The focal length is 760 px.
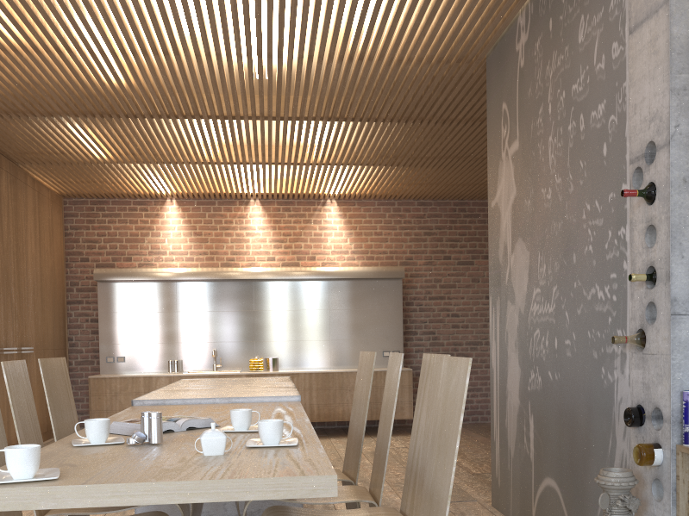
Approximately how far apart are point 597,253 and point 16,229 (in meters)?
6.74

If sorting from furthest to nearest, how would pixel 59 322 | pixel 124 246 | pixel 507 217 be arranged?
1. pixel 124 246
2. pixel 59 322
3. pixel 507 217

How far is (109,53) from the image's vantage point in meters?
5.63

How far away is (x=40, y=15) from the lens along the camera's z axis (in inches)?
197

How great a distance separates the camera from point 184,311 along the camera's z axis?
33.4 ft

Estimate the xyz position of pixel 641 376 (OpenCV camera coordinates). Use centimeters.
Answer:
(129, 51, 323)

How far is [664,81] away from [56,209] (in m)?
8.55

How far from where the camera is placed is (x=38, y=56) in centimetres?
566

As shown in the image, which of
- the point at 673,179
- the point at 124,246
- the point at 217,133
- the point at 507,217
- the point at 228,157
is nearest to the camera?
the point at 673,179

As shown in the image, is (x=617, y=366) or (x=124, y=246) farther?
(x=124, y=246)

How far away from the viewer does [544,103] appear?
4507mm

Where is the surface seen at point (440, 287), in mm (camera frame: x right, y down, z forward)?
(1388, 430, 10982)

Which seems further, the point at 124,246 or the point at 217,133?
the point at 124,246

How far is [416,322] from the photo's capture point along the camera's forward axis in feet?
35.7

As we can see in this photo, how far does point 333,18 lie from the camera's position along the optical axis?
5.57 meters

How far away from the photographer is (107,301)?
33.1 ft

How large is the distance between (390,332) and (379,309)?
341 mm

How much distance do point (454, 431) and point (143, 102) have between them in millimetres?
5111

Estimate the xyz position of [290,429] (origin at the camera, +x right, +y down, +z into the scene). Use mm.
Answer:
(-228, 714, 3099)

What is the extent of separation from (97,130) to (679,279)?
19.5 feet

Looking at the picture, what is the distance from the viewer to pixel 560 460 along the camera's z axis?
408 centimetres

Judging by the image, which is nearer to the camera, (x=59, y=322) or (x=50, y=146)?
(x=50, y=146)

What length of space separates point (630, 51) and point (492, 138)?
6.80 ft
